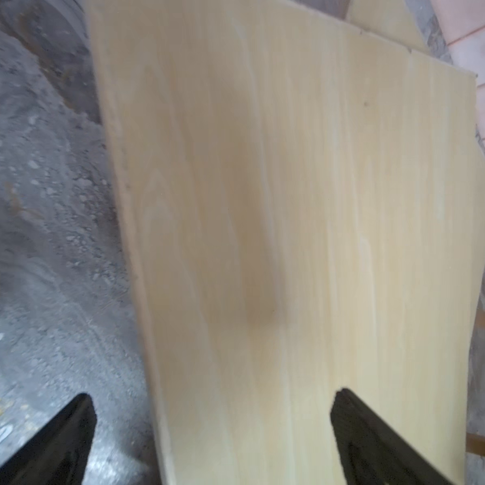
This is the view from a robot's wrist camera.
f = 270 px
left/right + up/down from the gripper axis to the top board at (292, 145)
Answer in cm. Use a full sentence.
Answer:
To line the gripper up with the top board at (292, 145) in its own frame, it should move 3.4 cm right and 7.2 cm up.
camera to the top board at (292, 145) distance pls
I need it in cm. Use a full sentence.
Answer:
The camera sees the top board at (292, 145) at a depth of 11.7 cm.
